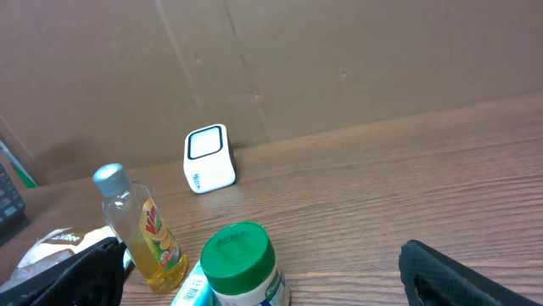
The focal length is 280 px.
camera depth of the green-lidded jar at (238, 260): 0.236 metres
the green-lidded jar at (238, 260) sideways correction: Left by 0.027 metres
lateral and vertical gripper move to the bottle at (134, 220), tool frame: Left by 0.149 metres; down by 0.123 metres
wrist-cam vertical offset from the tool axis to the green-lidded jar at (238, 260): Down by 0.112 metres
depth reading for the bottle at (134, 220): 0.301 metres
